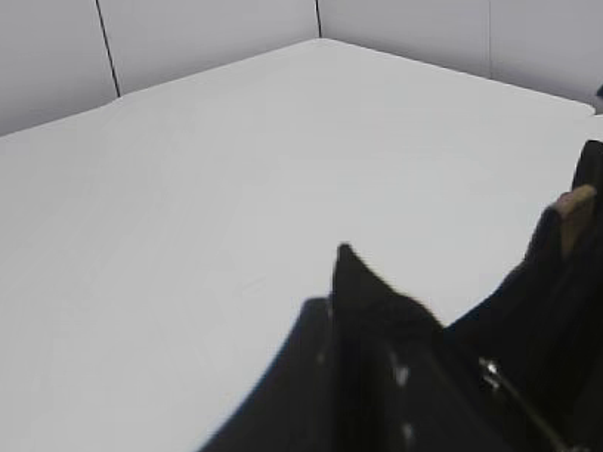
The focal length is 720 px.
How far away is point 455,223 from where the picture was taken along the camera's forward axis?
1.836ft

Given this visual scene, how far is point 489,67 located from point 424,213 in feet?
1.039

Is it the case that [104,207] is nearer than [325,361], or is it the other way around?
[325,361]

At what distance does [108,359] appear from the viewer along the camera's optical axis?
19.02 inches

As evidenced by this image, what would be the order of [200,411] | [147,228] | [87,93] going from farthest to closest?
[87,93], [147,228], [200,411]

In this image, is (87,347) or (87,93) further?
(87,93)

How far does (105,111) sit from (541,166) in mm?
543

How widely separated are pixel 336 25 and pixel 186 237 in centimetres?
53.0

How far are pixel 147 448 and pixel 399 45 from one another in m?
0.659

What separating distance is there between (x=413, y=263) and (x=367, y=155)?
0.191 meters

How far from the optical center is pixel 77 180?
732 mm

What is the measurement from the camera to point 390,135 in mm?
721

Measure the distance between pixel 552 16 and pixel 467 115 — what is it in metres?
0.134

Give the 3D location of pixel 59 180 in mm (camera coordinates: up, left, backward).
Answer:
(46, 240, -739)

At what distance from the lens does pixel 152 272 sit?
1.849 feet

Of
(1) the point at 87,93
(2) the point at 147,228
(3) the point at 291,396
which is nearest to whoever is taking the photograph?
(3) the point at 291,396

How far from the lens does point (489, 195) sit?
58.7 cm

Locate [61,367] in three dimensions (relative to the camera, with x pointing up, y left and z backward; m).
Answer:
(-0.089, 0.152, -0.485)

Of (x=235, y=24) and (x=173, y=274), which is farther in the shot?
(x=235, y=24)

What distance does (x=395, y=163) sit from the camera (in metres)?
0.667

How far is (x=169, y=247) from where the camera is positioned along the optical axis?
0.593 meters

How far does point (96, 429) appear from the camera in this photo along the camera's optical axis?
0.432m

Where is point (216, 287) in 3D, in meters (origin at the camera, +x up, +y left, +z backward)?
(-0.044, 0.061, -0.534)
